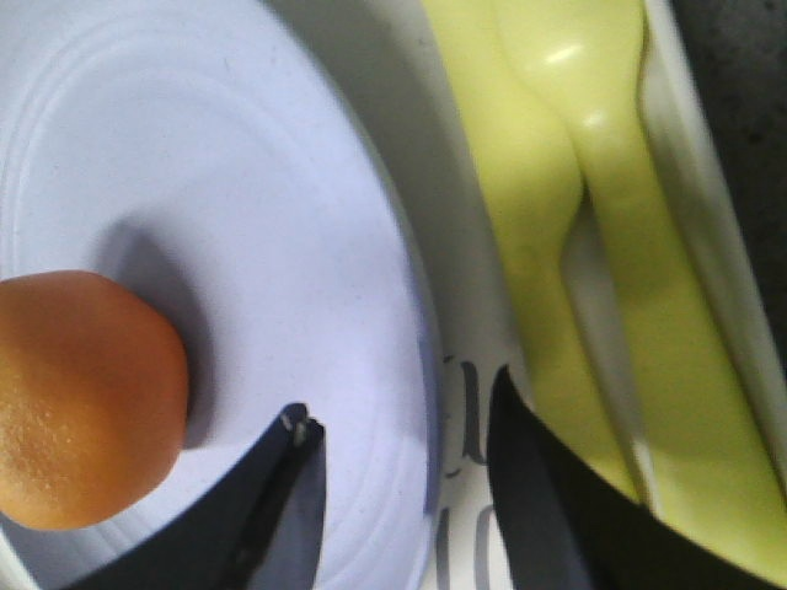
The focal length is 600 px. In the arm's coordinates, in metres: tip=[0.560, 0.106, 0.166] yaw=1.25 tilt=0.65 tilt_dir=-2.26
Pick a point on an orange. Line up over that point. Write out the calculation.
Orange: at (81, 400)
Spot straight below the gripper: (487, 396)
Offset right in the image ~ -0.089 m
Offset up in the image ~ -0.001 m
Image right, in the arm's axes = (cos(yaw), sin(yaw)) = (cos(1.25), sin(1.25)) = (0.315, 0.949)
Image up, in the arm's axes = (-sin(yaw), cos(yaw)) = (-0.949, 0.315)
Move = offset right * image right + offset up * image up = -0.089 * (0.315, 0.949) + (-0.001) * (-0.949, 0.315) = (-0.027, -0.085) m
Goal = tip + move = (0.560, 0.106) + (-0.027, -0.085) = (0.533, 0.021) m
Distance to move = sqrt((-0.027)**2 + (-0.085)**2) = 0.089 m
Lined up before the move (within 0.02 m)? 0.089 >= 0.02, so no
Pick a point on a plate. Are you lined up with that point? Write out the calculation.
Plate: at (282, 246)
Spot straight below the gripper: (487, 396)
Offset right in the image ~ -0.062 m
Offset up in the image ~ 0.034 m
Image right, in the arm's axes = (cos(yaw), sin(yaw)) = (cos(1.25), sin(1.25)) = (0.315, 0.949)
Image up, in the arm's axes = (-sin(yaw), cos(yaw)) = (-0.949, 0.315)
Move = offset right * image right + offset up * image up = -0.062 * (0.315, 0.949) + 0.034 * (-0.949, 0.315) = (-0.052, -0.048) m
Goal = tip + move = (0.560, 0.106) + (-0.052, -0.048) = (0.508, 0.058) m
Distance to move = sqrt((-0.052)**2 + (-0.048)**2) = 0.071 m
Lined up (within 0.02 m)? 0.071 >= 0.02, so no
